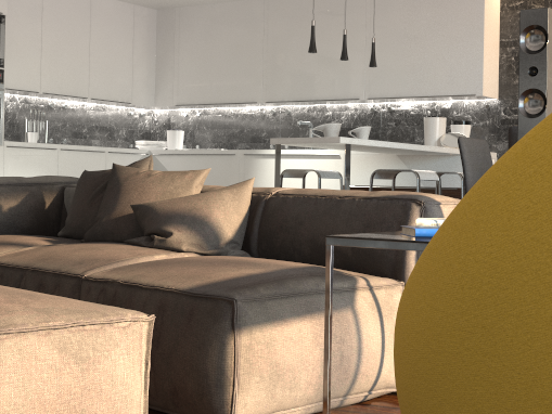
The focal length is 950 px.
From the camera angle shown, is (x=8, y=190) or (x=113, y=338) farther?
(x=8, y=190)

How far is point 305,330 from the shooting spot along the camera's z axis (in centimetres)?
277

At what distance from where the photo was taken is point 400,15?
8.44 meters

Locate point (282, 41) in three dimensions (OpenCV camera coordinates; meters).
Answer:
(0.06, -1.60, 9.16)

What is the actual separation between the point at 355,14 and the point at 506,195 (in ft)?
26.0

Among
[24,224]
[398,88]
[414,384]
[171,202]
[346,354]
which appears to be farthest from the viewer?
[398,88]

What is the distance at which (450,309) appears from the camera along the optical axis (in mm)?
1095

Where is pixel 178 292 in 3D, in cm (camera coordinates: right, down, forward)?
(-28, 24, 273)

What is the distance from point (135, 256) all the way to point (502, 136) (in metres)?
5.62

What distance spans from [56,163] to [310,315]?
6242mm

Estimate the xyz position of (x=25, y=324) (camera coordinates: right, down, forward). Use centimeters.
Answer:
(-53, 25, 203)

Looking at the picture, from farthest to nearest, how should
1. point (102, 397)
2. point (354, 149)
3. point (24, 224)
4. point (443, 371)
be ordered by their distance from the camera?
point (354, 149)
point (24, 224)
point (102, 397)
point (443, 371)

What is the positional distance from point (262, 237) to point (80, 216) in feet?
3.15

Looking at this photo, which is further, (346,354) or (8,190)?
(8,190)

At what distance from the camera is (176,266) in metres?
3.01

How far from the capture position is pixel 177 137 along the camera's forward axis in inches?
392

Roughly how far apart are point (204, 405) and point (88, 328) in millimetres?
606

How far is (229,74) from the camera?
952cm

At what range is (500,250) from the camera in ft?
3.30

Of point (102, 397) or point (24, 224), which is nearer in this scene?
point (102, 397)

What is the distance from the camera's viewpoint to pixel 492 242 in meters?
1.01

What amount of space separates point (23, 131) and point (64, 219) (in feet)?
15.7

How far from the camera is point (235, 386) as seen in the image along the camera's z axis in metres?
2.60
